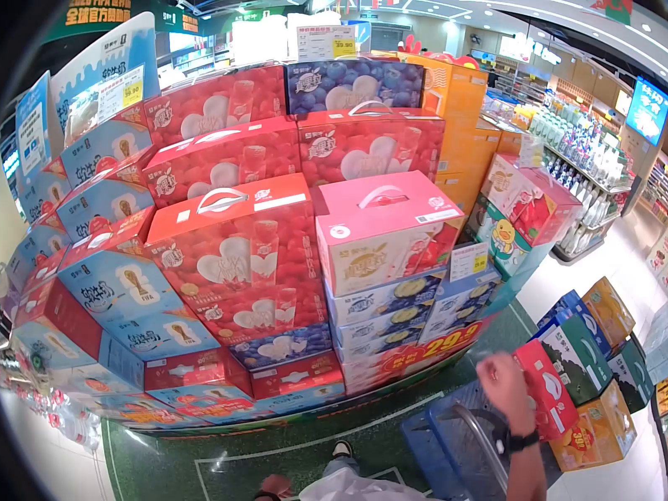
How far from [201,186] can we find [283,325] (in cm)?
41.8

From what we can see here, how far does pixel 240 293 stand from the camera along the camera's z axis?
0.54 metres

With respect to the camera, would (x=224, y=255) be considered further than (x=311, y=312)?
No

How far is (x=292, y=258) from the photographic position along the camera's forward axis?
0.51 metres

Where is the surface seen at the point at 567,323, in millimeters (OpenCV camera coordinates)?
(668, 209, 491)

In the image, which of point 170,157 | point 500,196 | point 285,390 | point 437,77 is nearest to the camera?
point 170,157

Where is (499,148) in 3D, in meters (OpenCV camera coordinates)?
(0.487, -0.316, 0.610)

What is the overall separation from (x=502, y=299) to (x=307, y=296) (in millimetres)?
694

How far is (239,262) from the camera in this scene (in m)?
0.48

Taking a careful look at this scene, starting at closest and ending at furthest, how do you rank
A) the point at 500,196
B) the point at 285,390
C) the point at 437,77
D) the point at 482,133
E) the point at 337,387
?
the point at 437,77, the point at 482,133, the point at 500,196, the point at 285,390, the point at 337,387

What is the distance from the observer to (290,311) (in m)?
0.65

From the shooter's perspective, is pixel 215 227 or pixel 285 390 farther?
pixel 285 390

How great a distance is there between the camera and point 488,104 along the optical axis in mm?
3130

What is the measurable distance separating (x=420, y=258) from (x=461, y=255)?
0.788ft

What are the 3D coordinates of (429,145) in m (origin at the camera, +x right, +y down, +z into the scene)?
(0.213, -0.244, 0.526)

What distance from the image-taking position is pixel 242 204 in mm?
433

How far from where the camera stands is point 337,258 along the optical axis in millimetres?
421

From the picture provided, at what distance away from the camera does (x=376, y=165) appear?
540 millimetres

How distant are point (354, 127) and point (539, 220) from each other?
50.7 cm

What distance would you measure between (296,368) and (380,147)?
73.2cm

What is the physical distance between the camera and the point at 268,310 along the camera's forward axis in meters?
0.62

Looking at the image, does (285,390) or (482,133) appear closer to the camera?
(482,133)

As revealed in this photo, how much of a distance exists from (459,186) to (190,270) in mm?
734
